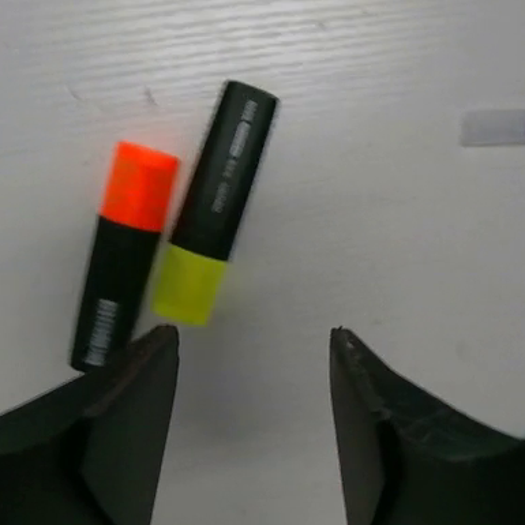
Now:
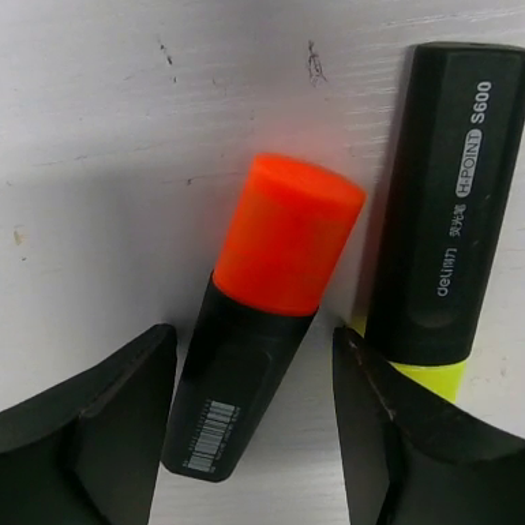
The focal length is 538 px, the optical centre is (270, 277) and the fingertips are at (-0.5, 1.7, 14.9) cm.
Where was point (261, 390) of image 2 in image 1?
[131, 288]
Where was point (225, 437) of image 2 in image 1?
[111, 330]
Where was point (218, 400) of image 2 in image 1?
[104, 297]
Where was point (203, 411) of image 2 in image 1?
[95, 308]
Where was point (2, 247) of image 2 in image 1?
out of view
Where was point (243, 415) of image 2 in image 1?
[121, 310]
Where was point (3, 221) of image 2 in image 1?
out of view
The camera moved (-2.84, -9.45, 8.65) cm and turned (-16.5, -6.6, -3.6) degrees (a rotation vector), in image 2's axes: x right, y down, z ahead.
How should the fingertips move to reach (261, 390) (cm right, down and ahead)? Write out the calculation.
Same point in image 1: (131, 288)
Lens distortion: small
Corrected for the turn = (131, 288) rotated by (16.5, 6.6, 3.6) degrees = (196, 124)
Shift in y = 124 − 390 = -266 px
Pixels from centre = 124 − 277 = -153 px
Depth = (focal length × move down − pixels from centre × move ahead) ÷ shift = (538 × (-9.45) − (-153) × 8.65) ÷ (-266) = (-5084.1 − (-1323.45)) ÷ (-266) = -3760.65 ÷ (-266) = 14.1 cm
Right of the camera = (x − centre x) × depth ÷ focal length = (261 − 270) × 14.1 ÷ 538 = -0.2 cm
Down from the camera = (y − centre y) × depth ÷ focal length = (390 − 277) × 14.1 ÷ 538 = 3.0 cm
From the fingertips = (right, down, depth) − fingertips = (-0.2, 3.0, 14.1) − (-0.5, 1.7, 14.9) = (0.3, 1.3, -0.8) cm
Would the fingertips close on that exact spot? yes
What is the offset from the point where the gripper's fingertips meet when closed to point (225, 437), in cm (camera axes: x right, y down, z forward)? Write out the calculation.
Same point in image 1: (111, 330)
Lens distortion: small
Corrected for the turn = (111, 330) rotated by (16.5, 6.6, 3.6) degrees = (177, 166)
Shift in y = 166 − 437 = -271 px
Pixels from centre = 166 − 277 = -111 px
Depth = (focal length × move down − pixels from centre × move ahead) ÷ shift = (538 × (-9.45) − (-111) × 8.65) ÷ (-271) = (-5084.1 − (-960.15)) ÷ (-271) = -4123.95 ÷ (-271) = 15.2 cm
Right of the camera = (x − centre x) × depth ÷ focal length = (225 − 270) × 15.2 ÷ 538 = -1.3 cm
Down from the camera = (y − centre y) × depth ÷ focal length = (437 − 277) × 15.2 ÷ 538 = 4.5 cm
From the fingertips = (right, down, depth) − fingertips = (-1.3, 4.5, 15.2) − (-0.5, 1.7, 14.9) = (-0.8, 2.8, 0.3) cm
Would the fingertips close on that exact spot? no
